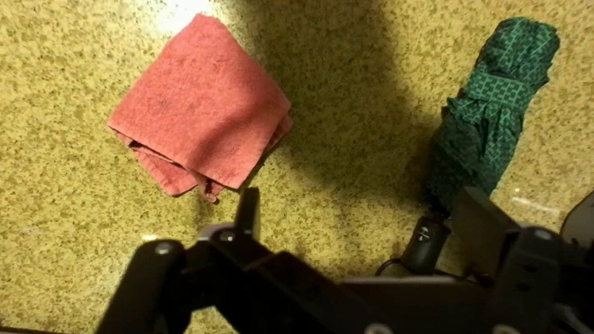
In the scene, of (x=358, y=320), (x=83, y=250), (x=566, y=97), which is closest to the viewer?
(x=358, y=320)

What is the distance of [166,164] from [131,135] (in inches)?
2.00

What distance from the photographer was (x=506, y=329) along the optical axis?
0.233ft

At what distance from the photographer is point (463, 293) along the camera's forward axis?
9.4 centimetres

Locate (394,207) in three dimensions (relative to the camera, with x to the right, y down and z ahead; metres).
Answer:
(0.111, 0.046, 0.414)

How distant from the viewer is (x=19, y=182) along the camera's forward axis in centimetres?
35.8

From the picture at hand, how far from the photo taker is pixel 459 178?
0.358 meters

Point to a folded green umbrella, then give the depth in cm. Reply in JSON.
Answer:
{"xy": [497, 103], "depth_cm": 35.4}

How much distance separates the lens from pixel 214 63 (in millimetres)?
338

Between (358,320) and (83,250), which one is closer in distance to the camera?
(358,320)

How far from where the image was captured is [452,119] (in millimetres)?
370

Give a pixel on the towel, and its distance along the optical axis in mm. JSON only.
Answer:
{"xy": [202, 105], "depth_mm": 344}

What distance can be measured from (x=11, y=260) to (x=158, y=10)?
296mm

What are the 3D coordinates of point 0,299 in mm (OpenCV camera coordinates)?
(-307, 137, 371)

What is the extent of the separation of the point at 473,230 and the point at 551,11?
0.381 meters

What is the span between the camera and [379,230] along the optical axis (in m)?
0.415

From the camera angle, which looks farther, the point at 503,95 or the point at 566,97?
the point at 566,97

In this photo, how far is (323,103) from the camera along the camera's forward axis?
0.387 meters

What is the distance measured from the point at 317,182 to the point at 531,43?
24.8cm
